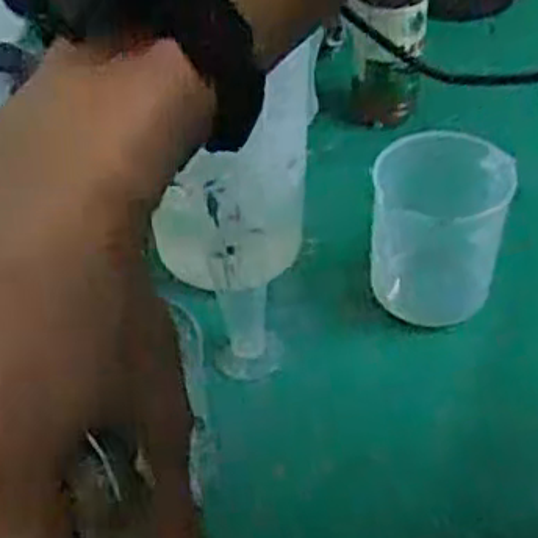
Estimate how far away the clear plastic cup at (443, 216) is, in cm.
65.7
